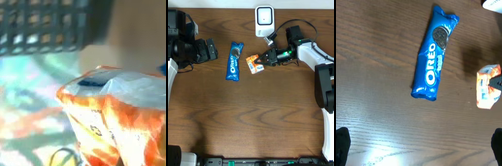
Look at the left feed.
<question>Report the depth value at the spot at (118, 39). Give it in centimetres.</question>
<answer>Around 46.9 centimetres</answer>
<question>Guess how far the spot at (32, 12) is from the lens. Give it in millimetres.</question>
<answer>Around 484 millimetres</answer>
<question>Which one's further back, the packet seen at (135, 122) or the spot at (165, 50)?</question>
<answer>The spot at (165, 50)</answer>
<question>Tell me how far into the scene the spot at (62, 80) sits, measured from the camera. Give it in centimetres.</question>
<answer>Around 110.1 centimetres</answer>
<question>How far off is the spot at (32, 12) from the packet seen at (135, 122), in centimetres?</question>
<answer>Around 43.6 centimetres</answer>
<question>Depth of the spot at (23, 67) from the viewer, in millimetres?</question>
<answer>Around 1082 millimetres</answer>
